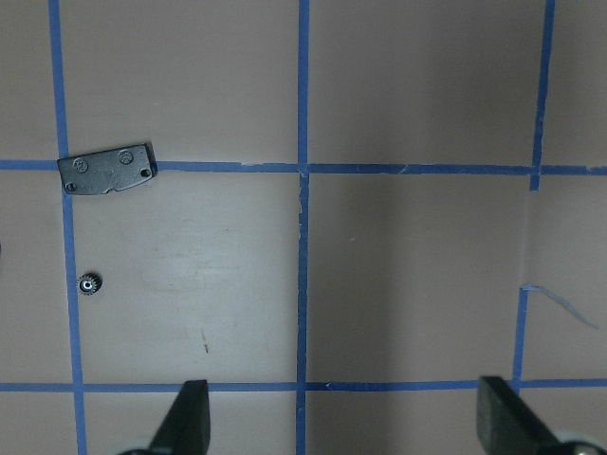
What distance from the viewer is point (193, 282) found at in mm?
463

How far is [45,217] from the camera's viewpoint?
0.447m

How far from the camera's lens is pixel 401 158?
1.480 ft

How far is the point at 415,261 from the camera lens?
0.468 m

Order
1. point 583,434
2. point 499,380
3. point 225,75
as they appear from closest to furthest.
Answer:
point 499,380
point 225,75
point 583,434

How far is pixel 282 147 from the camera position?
0.445 m

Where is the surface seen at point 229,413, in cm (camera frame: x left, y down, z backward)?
(8.7, 20.7, -48.6)

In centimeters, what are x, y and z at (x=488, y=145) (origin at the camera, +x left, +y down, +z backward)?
(-18.7, -8.4, -45.3)

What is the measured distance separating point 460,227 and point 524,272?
88mm

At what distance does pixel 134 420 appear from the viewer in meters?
0.483

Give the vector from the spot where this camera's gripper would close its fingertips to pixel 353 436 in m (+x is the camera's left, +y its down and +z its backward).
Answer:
(-0.040, 0.179, -0.335)

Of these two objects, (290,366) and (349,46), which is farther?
(290,366)

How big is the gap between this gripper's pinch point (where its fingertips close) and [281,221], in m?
0.305

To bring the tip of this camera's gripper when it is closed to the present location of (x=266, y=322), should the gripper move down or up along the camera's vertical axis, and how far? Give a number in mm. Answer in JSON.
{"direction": "down", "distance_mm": 45}

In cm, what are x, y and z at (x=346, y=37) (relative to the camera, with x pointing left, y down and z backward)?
(-3.8, -18.6, -43.1)

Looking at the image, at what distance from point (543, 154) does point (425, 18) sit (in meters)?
0.186

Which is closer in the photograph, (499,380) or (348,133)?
(499,380)

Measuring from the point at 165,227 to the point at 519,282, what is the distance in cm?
38.2

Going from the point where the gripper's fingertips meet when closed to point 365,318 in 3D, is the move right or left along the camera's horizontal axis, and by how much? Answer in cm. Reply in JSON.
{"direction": "right", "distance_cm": 5.1}

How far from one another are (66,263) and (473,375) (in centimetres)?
45.5

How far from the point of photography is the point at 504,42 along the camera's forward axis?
0.438 metres

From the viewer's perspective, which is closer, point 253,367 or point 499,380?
point 499,380

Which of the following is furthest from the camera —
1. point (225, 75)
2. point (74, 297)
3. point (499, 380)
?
point (74, 297)

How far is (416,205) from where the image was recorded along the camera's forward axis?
45.9cm

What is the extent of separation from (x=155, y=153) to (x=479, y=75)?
33.6 centimetres

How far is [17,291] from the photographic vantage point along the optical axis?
0.457 meters

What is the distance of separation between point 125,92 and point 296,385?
35.4 centimetres
